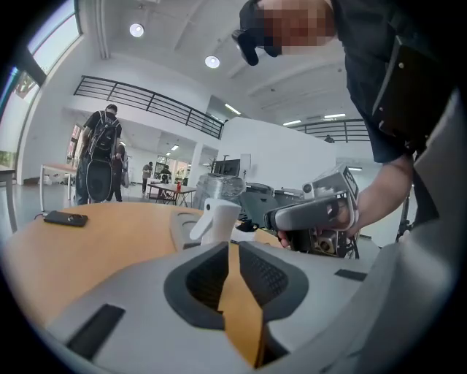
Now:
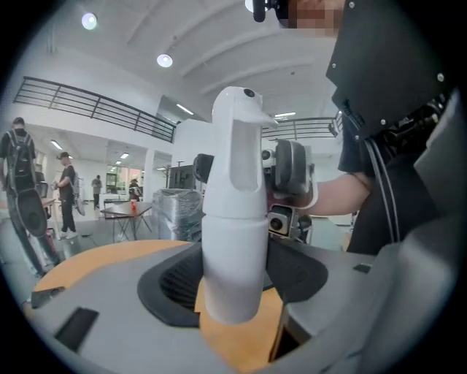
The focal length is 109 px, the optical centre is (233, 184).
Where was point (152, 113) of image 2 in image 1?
[202, 111]
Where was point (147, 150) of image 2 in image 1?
[195, 143]
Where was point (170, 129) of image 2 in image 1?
[218, 126]
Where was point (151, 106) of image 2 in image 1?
[201, 104]
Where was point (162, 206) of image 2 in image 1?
[206, 187]
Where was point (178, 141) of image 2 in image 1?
[225, 138]
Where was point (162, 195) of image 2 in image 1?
[208, 177]
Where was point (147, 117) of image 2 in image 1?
[198, 114]
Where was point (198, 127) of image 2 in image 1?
[245, 124]
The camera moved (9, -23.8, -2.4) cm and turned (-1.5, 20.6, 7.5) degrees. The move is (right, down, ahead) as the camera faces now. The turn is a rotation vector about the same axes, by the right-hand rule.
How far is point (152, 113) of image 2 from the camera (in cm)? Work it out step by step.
Match in image 1: (202, 111)
Lens distortion: too large to triangulate
Depth by eye ≈ 403.0 cm
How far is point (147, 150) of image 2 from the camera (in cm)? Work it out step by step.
Match in image 1: (195, 143)
Lens distortion: too large to triangulate
Depth by eye ≈ 399.3 cm
